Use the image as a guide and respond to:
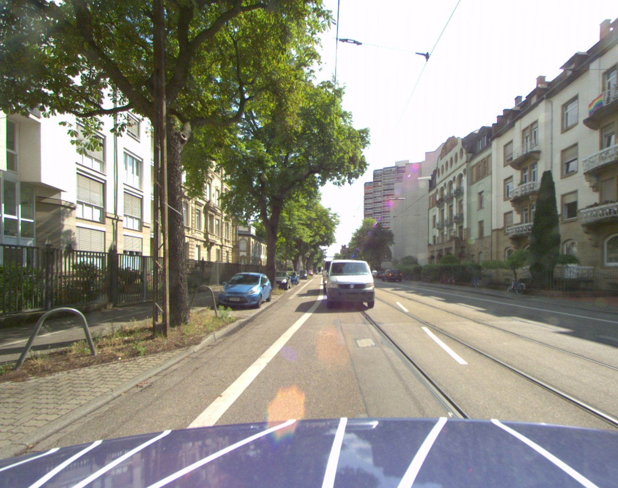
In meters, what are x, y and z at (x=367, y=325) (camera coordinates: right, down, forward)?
(1.79, 2.45, 8.48)

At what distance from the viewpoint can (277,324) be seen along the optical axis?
9.17 metres

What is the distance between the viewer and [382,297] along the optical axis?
16904 millimetres

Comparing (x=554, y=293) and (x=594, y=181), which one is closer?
(x=554, y=293)

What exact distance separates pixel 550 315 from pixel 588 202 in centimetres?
1470

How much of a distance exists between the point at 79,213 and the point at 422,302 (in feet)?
64.0

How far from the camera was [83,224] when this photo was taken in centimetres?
1840

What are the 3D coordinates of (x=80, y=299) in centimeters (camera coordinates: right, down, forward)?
(-723, 186, 1036)

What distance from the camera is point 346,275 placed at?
12.9 meters

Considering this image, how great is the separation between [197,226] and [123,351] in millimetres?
29820

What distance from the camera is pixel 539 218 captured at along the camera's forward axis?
53.8 feet

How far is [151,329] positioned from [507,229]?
32.0 metres

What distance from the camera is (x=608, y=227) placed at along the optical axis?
16.7 m

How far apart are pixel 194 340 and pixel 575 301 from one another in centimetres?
1779

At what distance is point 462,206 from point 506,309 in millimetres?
30196

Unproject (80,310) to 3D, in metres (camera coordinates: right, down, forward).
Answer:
(-7.06, 2.16, 10.05)

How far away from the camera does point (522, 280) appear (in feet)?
67.0

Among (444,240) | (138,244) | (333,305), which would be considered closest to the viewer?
(333,305)

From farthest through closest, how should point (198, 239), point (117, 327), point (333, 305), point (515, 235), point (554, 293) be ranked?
point (198, 239) > point (515, 235) > point (554, 293) > point (333, 305) > point (117, 327)

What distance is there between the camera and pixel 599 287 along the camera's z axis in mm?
16902

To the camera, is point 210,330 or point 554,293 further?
point 554,293

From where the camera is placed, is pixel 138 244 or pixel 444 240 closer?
pixel 138 244

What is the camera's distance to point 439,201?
143ft
